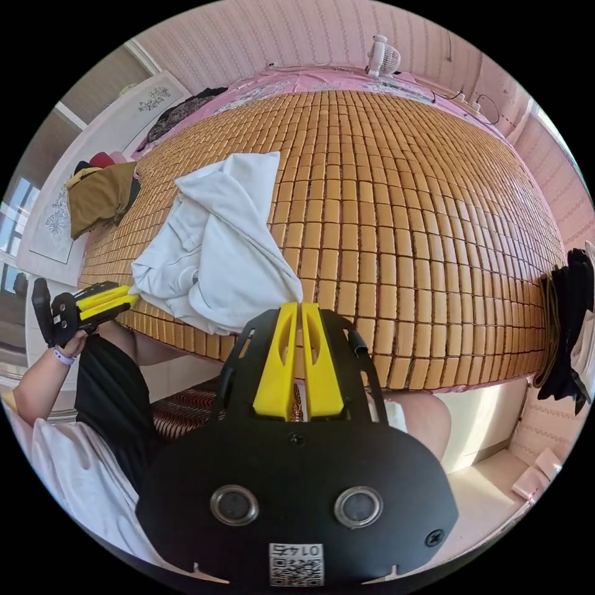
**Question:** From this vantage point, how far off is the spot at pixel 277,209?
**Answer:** around 21.4 centimetres

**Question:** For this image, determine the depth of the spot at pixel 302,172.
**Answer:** around 21.8 centimetres

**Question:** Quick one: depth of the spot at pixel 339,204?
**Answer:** around 19.9 centimetres

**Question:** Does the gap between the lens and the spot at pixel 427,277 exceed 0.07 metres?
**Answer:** yes

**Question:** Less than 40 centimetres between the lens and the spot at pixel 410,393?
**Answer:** yes

